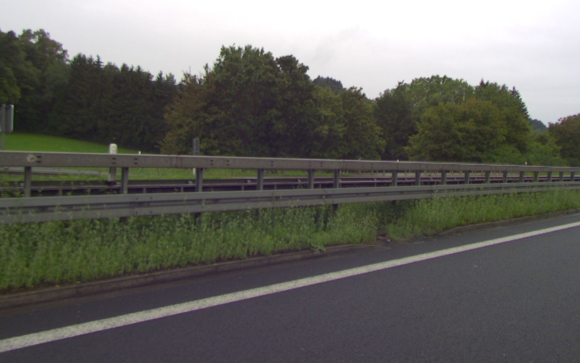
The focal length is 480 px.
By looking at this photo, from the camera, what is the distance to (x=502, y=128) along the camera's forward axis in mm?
59956

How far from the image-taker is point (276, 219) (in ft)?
28.2

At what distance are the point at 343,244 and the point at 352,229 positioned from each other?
621 millimetres

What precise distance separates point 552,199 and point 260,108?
24.7m

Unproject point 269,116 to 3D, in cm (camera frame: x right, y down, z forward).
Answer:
(-155, -472, 3592)

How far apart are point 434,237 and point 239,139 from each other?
2750 cm

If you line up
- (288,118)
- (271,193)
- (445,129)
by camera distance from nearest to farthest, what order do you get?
(271,193) → (288,118) → (445,129)

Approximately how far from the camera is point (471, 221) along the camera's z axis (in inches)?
491

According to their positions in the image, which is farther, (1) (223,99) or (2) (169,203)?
(1) (223,99)

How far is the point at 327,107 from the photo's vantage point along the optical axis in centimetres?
4037

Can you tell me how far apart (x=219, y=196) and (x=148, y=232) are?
149 cm

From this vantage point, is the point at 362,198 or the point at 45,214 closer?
the point at 45,214

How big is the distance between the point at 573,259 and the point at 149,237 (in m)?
6.73

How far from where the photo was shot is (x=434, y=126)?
195 ft

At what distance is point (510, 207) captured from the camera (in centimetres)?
1460

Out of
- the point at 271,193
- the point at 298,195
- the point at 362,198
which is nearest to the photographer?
the point at 271,193

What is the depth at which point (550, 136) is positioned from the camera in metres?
73.8

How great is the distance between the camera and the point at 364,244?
926 cm

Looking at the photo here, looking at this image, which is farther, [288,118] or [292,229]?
[288,118]

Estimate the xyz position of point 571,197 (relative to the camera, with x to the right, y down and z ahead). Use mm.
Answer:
(9901, 534, 17609)

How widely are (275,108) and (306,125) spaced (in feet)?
18.7

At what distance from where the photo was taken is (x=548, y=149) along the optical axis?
68.1m

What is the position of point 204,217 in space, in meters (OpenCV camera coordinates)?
(-1.31, 0.52, 7.30)
